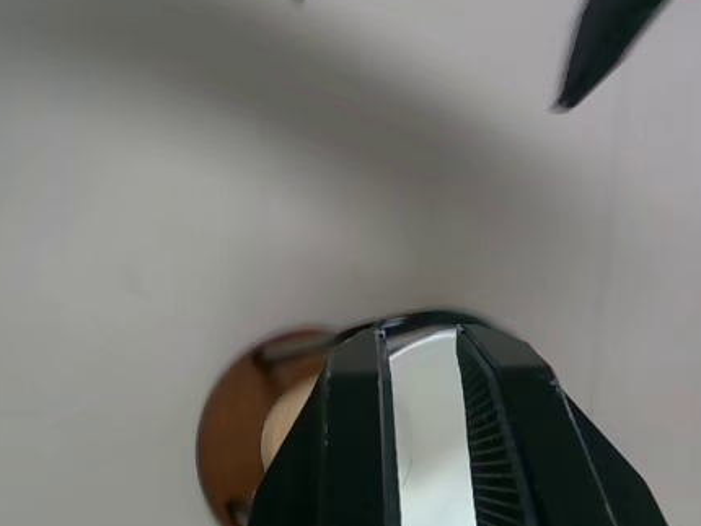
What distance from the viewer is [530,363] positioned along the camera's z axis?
7.8 centimetres

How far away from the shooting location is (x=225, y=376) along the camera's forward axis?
294 mm

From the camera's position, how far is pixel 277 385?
30.2 centimetres

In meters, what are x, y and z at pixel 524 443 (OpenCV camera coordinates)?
(0.018, 0.019, 0.067)

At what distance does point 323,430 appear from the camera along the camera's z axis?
0.068 metres

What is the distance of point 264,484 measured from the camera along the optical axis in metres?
0.066

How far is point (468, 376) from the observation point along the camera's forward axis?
0.282ft

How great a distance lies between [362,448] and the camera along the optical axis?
0.216 ft

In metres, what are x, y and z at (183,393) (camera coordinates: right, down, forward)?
(-0.076, 0.059, 0.291)

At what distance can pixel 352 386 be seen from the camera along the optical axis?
0.074m

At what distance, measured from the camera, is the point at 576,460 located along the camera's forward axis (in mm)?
65
